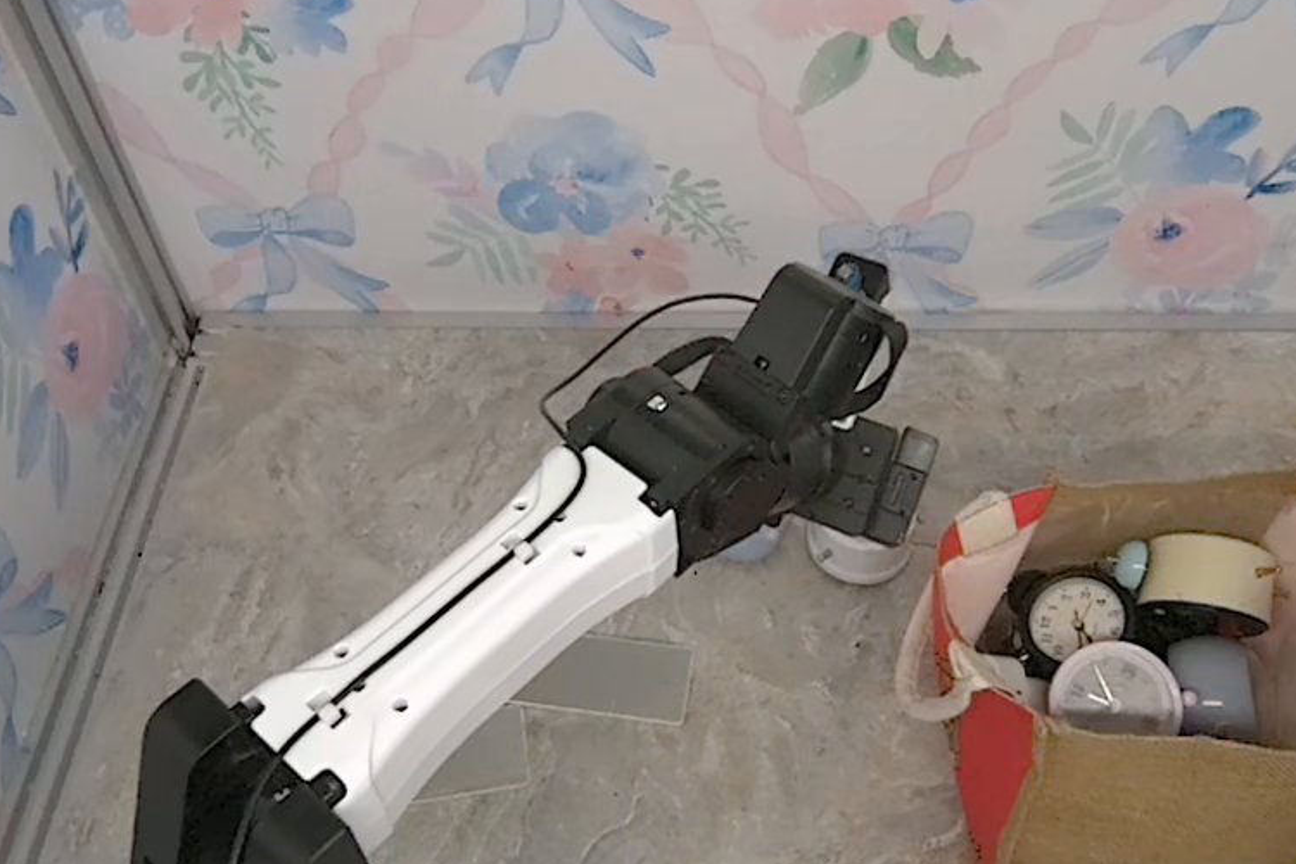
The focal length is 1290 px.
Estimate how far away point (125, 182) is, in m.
1.12
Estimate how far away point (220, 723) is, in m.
0.47
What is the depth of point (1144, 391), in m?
1.19
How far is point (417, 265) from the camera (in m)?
1.23
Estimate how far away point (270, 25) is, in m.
1.03
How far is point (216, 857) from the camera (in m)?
0.50
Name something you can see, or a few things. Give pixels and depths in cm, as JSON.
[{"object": "black twin-bell alarm clock", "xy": [1053, 614], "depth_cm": 92.5}, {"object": "blue twin-bell clock beige base", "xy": [1191, 569], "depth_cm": 85.8}, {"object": "blue dome alarm clock", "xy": [1222, 676], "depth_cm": 86.2}]
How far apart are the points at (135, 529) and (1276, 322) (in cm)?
107.4
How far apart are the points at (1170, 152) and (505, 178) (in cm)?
58.7
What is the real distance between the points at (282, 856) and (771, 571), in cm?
65.1
